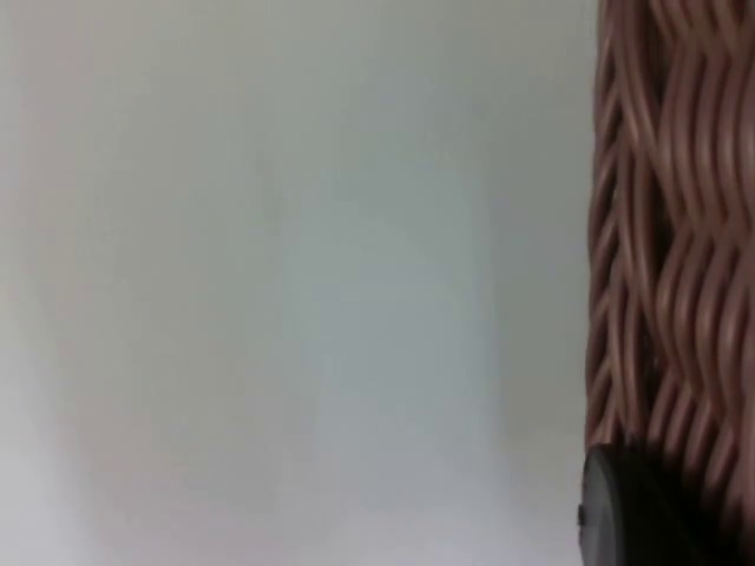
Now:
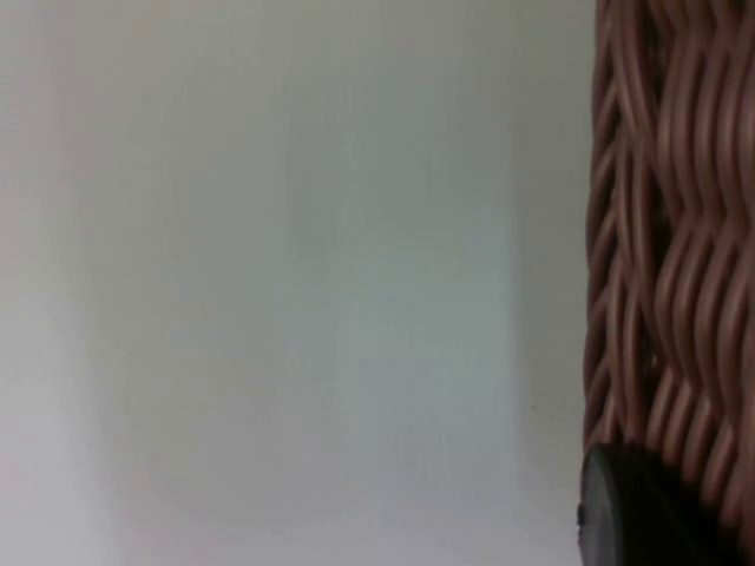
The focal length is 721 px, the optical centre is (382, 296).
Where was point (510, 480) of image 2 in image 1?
out of view
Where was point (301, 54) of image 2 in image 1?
[168, 550]
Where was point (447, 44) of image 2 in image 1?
[308, 482]
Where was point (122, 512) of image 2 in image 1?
out of view
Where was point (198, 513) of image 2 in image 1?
out of view
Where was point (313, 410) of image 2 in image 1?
out of view
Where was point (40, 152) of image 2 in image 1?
out of view
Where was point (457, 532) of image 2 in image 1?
out of view
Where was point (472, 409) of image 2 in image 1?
out of view
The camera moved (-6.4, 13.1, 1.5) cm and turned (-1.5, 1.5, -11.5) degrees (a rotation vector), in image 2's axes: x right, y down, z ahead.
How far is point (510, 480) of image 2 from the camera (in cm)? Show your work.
Match in image 1: out of view, so can't triangulate
Depth ≈ 27.5 cm
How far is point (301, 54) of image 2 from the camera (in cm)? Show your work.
Match in image 1: (168, 550)
Lens distortion: small
With the camera's turn undone = (168, 550) rotated by (1.5, -1.5, 11.5) degrees = (105, 482)
Disparity in y = 482 - 54 = 428 px
Pixels from centre = 482 - 296 = 186 px
Depth = (focal length · move down - pixels from centre · move ahead) / disparity = (721 · 13.1 - 186 · 1.5) / 428 = (9445.1 - 279) / 428 = 9166.1 / 428 = 21.4 cm
